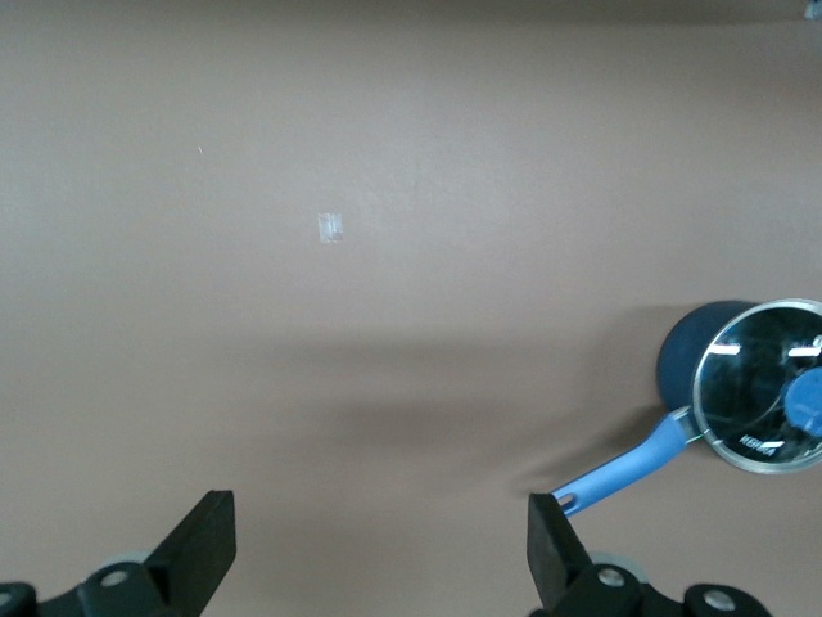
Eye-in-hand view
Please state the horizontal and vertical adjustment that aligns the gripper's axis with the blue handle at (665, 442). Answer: 252 millimeters to the right, 89 millimeters down
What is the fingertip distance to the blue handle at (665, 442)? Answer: 407 millimeters
